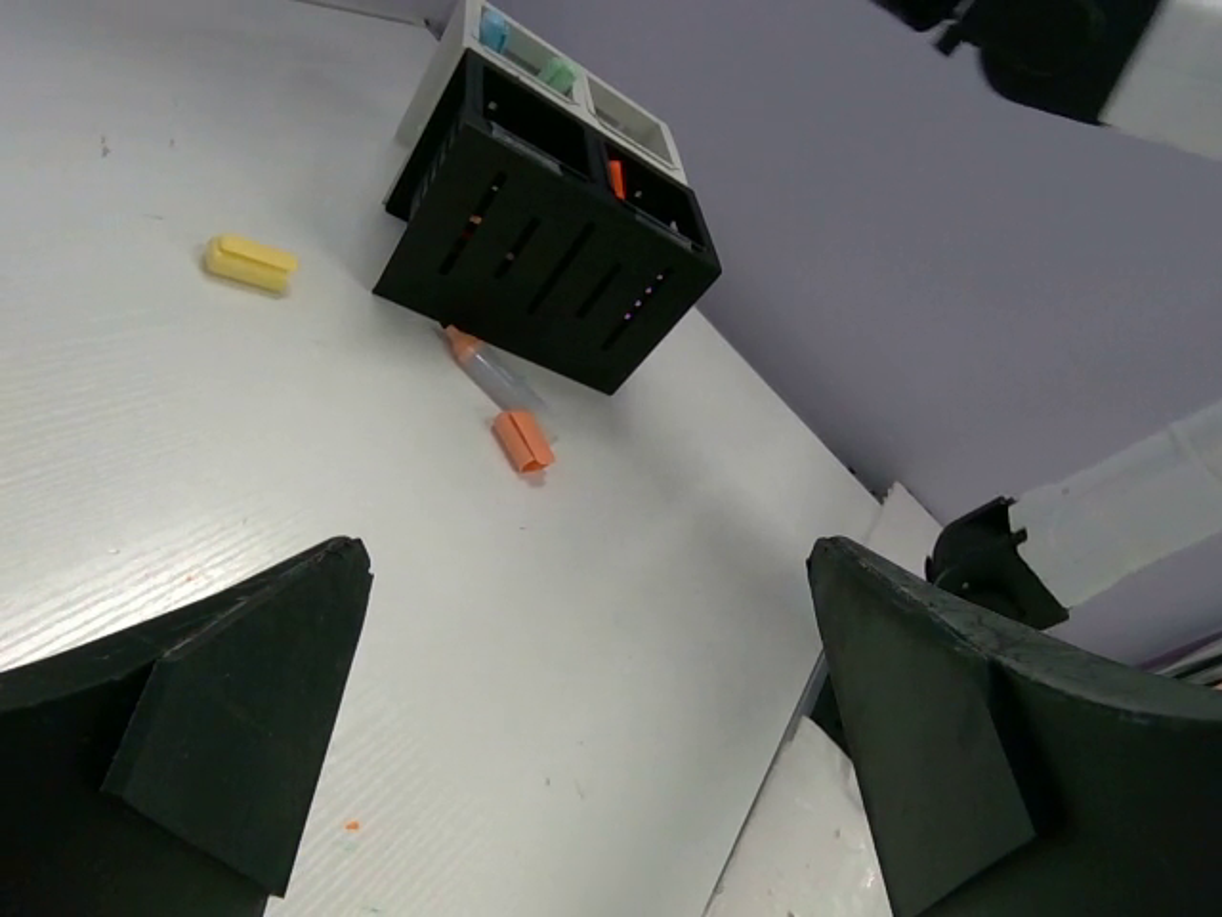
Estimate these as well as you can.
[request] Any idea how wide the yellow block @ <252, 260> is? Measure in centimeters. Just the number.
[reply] 2.6
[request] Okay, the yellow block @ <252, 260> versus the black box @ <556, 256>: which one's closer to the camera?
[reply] yellow block
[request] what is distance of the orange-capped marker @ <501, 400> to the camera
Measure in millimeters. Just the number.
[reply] 478
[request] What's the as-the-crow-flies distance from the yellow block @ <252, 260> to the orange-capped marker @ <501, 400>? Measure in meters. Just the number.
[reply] 0.160
